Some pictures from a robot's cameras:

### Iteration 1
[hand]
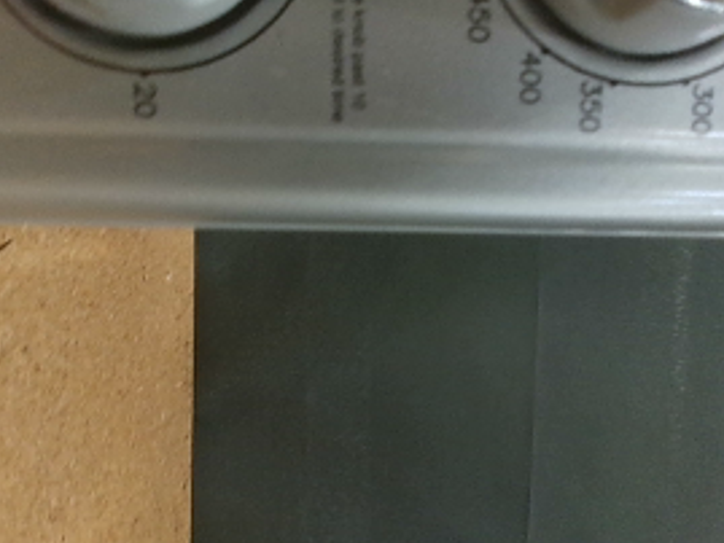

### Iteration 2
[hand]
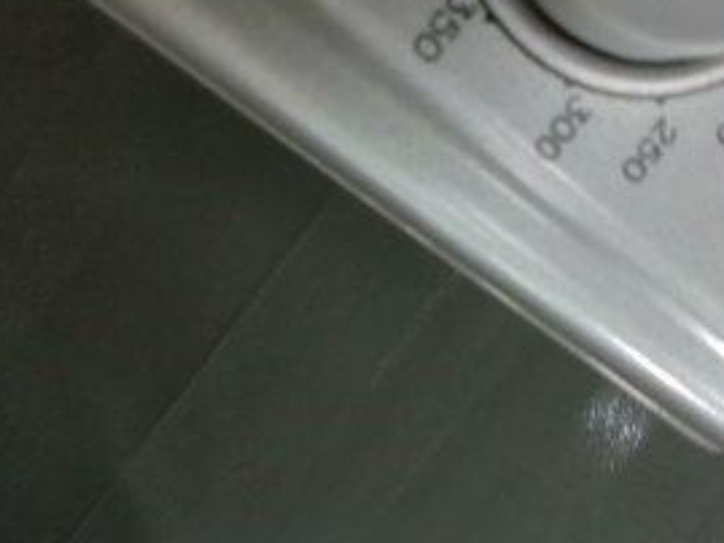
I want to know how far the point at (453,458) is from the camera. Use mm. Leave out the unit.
432
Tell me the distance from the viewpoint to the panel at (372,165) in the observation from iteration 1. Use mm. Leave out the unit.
102
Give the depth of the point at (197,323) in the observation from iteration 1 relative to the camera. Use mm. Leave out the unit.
470
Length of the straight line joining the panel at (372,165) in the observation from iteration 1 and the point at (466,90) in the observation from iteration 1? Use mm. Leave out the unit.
15
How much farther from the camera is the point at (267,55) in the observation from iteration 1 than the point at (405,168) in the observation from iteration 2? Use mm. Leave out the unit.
29
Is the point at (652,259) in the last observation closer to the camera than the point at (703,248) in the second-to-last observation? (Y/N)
Y
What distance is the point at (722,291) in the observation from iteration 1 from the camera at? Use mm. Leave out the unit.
422
